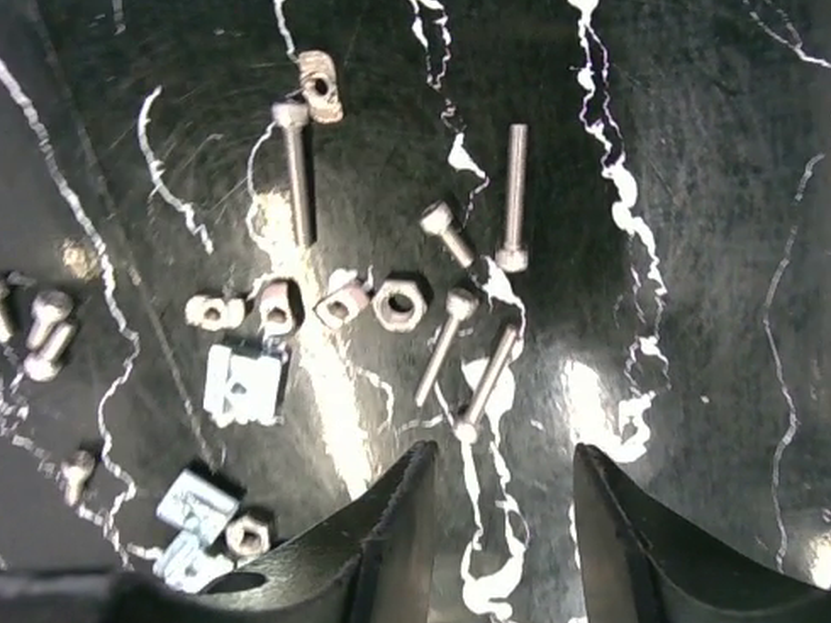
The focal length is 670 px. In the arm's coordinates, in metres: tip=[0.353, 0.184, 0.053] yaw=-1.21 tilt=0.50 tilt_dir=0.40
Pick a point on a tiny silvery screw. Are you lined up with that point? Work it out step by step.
Tiny silvery screw: pixel (465, 430)
Spot straight below the gripper: (509, 385)
Gap right in the image ~ -0.012 m
Gap up in the image ~ -0.010 m
Image right, in the arm's axes = (cos(yaw), sin(yaw)) = (cos(-1.21), sin(-1.21)) = (0.353, -0.936)
Image up, in the arm's axes = (-sin(yaw), cos(yaw)) = (0.936, 0.353)
Move = gap right * image right + gap up * image up = -0.012 * (0.353, -0.936) + (-0.010) * (0.936, 0.353) = (-0.014, 0.008) m
Target = tip + move = (0.353, 0.184) + (-0.014, 0.008) = (0.339, 0.192) m
Length of the move = sqrt((-0.014)**2 + 0.008**2) = 0.016 m
Lined up (within 0.02 m)? 0.016 < 0.02, so yes
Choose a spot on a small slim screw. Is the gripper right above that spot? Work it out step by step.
Small slim screw: pixel (292, 116)
Spot straight below the gripper: (509, 385)
Gap right in the image ~ -0.051 m
Gap up in the image ~ 0.073 m
Image right, in the arm's axes = (cos(yaw), sin(yaw)) = (cos(-1.21), sin(-1.21)) = (0.353, -0.936)
Image up, in the arm's axes = (-sin(yaw), cos(yaw)) = (0.936, 0.353)
Move = gap right * image right + gap up * image up = -0.051 * (0.353, -0.936) + 0.073 * (0.936, 0.353) = (0.050, 0.074) m
Target = tip + move = (0.353, 0.184) + (0.050, 0.074) = (0.403, 0.258) m
Length of the move = sqrt(0.050**2 + 0.074**2) = 0.089 m
Lined up (within 0.02 m)? 0.089 >= 0.02, so no
